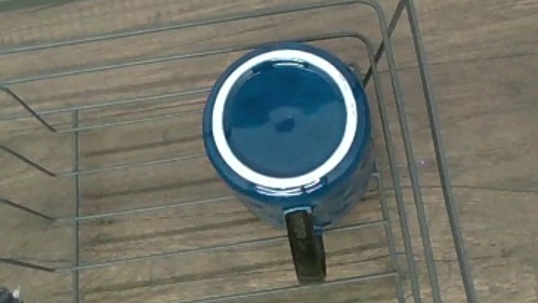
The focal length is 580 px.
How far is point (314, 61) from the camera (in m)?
0.283
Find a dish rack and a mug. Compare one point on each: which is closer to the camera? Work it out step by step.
Dish rack: at (50, 178), depth ≈ 39.1 cm
Mug: at (287, 121), depth ≈ 27.8 cm
Compare the depths: 27.8 < 39.1
Closer to the camera: mug
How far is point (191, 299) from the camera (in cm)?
35.7
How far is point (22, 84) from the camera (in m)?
0.418
